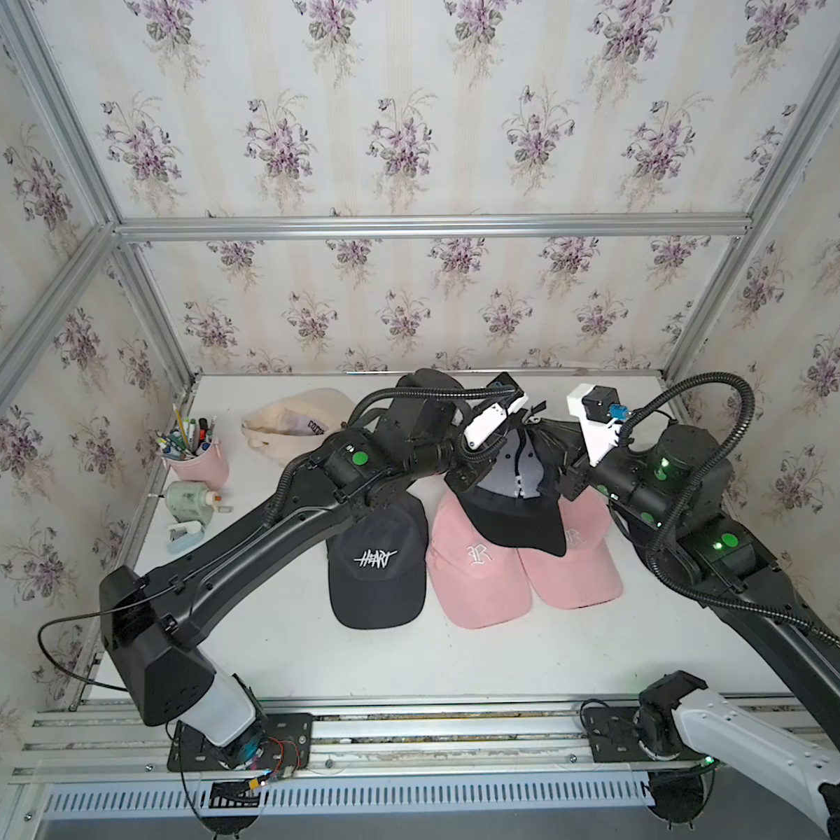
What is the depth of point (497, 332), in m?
1.216
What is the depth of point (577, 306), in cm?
116.6
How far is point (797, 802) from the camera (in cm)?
49.7
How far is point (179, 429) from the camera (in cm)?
97.8
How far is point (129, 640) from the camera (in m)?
0.452
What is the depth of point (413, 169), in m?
0.930
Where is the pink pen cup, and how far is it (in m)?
(190, 448), 0.991 m
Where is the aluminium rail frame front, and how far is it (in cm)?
(431, 758), 74.2 cm
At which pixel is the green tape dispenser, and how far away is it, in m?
(188, 501), 0.925 m
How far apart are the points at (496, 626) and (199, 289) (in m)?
0.896
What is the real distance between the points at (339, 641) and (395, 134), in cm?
86.7
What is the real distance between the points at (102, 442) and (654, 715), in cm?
100.8
